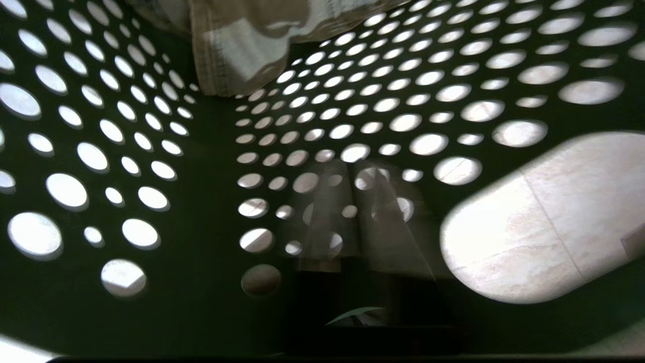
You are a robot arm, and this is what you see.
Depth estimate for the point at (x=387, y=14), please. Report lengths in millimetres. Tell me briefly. Maybe 281 millimetres.
